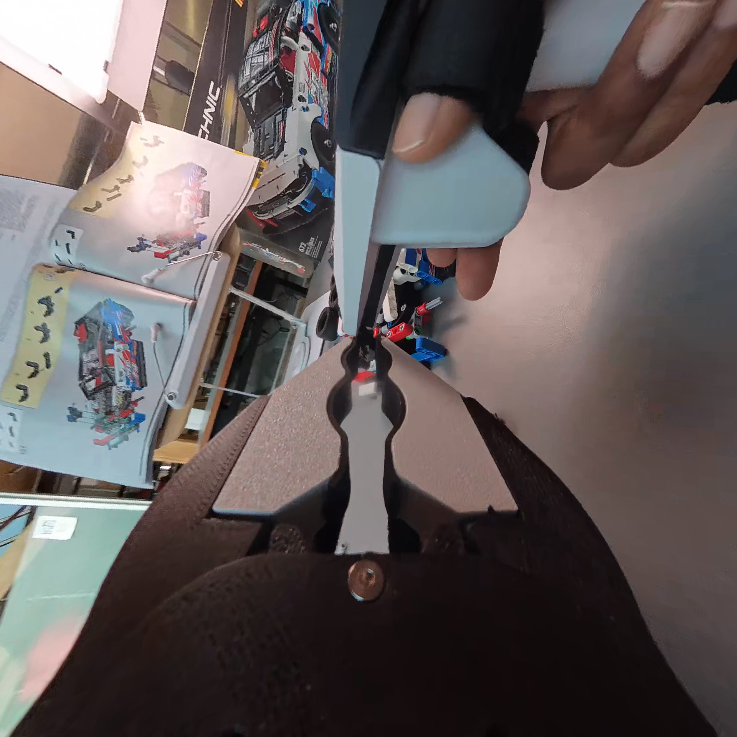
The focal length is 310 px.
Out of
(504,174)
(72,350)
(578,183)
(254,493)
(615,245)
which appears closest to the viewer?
(254,493)

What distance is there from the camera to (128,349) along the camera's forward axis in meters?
0.387

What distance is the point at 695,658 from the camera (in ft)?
0.291

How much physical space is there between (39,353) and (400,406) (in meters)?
0.501

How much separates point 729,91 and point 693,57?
0.075 ft

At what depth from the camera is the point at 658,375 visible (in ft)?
0.371

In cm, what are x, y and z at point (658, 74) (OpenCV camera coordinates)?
(7.3, -7.4, 7.8)

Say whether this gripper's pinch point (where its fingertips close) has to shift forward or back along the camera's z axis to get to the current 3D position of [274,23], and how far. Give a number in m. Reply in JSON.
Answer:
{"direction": "forward", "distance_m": 0.297}

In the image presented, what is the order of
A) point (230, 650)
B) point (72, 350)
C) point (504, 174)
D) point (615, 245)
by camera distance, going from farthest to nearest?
point (72, 350)
point (615, 245)
point (504, 174)
point (230, 650)

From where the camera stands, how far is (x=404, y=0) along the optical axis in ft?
0.240

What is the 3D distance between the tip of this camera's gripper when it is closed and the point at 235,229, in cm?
38.2

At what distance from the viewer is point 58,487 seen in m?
3.572

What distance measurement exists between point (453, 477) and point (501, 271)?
16.2cm

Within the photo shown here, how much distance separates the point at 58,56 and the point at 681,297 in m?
0.701

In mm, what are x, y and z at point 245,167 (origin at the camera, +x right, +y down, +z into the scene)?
(-186, -304, 468)

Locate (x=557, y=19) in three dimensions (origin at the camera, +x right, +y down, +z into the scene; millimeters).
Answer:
(48, -89, 79)

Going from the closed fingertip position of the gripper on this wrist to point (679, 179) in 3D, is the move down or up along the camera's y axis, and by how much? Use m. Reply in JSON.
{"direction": "up", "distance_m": 0.061}

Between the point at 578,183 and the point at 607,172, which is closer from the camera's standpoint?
the point at 578,183

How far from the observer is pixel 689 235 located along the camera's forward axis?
0.116 m

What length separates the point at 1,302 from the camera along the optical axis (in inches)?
15.72

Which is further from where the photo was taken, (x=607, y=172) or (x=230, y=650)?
(x=607, y=172)

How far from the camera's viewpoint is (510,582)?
0.050 metres

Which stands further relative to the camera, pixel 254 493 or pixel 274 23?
pixel 274 23

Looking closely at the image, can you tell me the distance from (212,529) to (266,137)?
61.1 centimetres

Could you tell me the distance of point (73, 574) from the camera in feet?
11.081

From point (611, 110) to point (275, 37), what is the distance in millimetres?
592

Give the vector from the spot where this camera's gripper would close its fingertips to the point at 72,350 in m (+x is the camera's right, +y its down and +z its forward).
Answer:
(-0.365, -0.008, 0.228)
